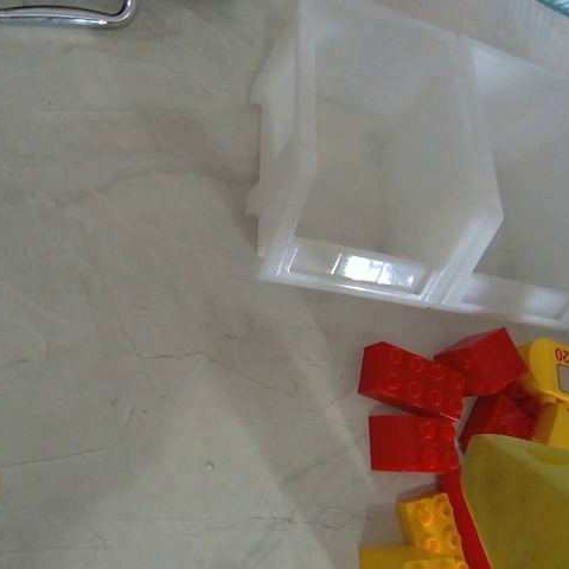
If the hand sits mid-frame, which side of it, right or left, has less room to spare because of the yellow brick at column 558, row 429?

right

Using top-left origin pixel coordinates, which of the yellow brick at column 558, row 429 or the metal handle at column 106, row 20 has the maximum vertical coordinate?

the yellow brick

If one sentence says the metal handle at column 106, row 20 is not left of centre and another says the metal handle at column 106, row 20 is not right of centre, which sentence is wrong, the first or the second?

the first

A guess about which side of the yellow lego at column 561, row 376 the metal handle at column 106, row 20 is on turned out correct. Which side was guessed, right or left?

left

